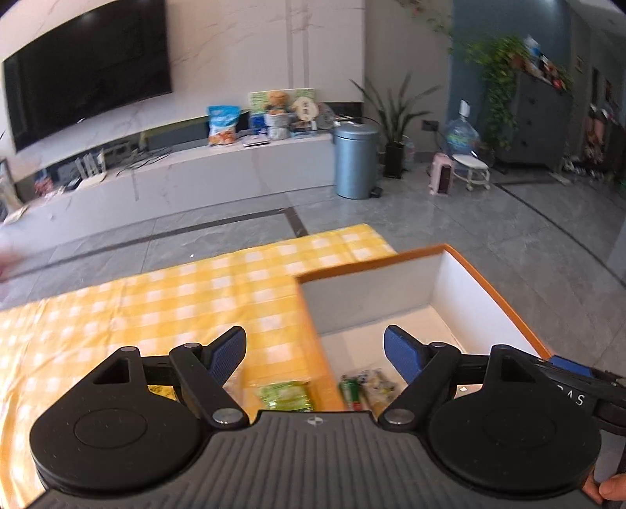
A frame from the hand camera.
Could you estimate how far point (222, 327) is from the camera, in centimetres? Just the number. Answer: 39.2
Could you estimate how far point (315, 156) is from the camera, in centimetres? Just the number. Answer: 157.7
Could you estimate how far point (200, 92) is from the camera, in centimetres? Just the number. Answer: 137.4
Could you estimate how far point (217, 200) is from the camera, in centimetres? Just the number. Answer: 155.4
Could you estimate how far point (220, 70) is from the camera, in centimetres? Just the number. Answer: 133.0
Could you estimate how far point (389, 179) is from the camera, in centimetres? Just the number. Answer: 178.0
